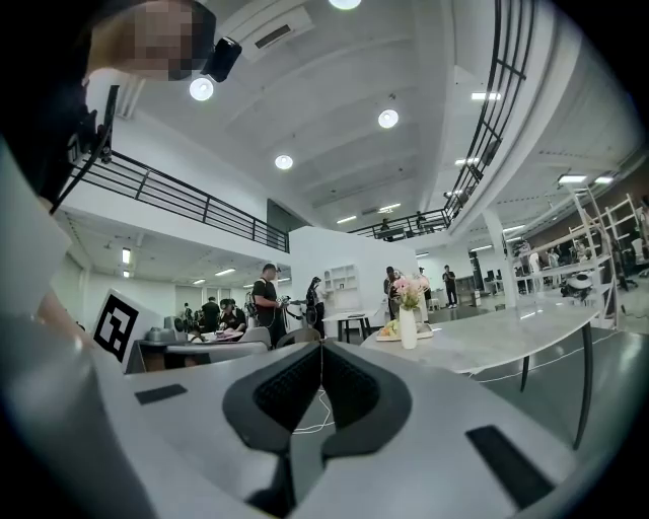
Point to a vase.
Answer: <408, 328>
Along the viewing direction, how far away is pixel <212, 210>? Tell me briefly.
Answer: From where the picture was taken, pixel <212, 210> is about 3.24 m away.
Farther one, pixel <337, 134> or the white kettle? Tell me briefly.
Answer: I can't find the white kettle in this picture.
